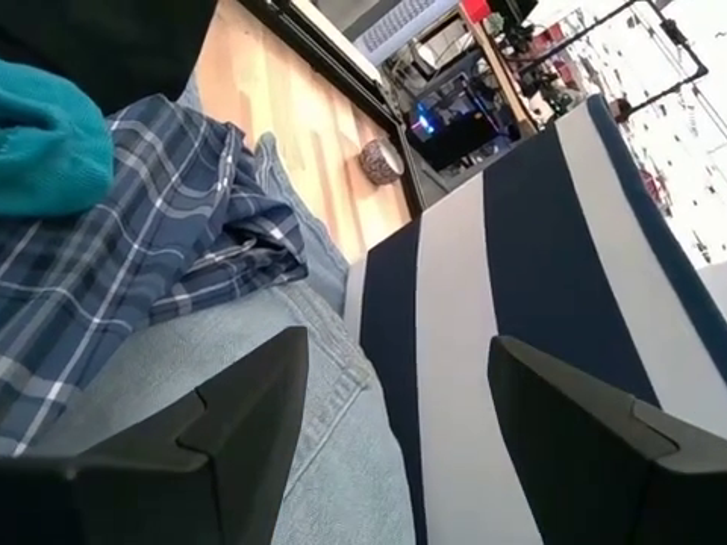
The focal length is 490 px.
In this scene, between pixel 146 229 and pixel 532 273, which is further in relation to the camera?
pixel 532 273

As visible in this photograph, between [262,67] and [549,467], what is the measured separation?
1.820ft

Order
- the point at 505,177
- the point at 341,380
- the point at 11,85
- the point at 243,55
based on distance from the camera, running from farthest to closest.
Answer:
the point at 243,55 > the point at 505,177 > the point at 341,380 > the point at 11,85

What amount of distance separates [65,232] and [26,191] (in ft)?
0.063

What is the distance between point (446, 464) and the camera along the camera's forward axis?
0.264 m

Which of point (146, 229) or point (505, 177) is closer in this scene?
point (146, 229)

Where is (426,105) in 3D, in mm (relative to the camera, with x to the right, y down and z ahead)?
(469, -1249, 3698)

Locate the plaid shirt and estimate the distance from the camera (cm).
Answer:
[52,288], 14.8 cm

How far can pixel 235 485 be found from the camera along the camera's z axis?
0.202ft

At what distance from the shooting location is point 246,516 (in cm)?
6.7

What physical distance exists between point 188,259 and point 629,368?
0.191 m

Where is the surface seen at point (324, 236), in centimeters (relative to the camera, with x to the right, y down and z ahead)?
(-3.8, -3.4, 47.9)

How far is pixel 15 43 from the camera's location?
0.787 ft

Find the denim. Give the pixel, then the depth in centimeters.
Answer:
(212, 342), 20.2 centimeters

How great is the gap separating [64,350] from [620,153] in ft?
0.971

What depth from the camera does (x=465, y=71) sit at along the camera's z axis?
143.51 inches

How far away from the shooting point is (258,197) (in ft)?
0.817

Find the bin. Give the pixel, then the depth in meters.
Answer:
[536,227], 0.306 meters

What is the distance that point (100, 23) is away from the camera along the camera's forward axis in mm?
272

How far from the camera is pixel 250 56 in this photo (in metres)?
0.539
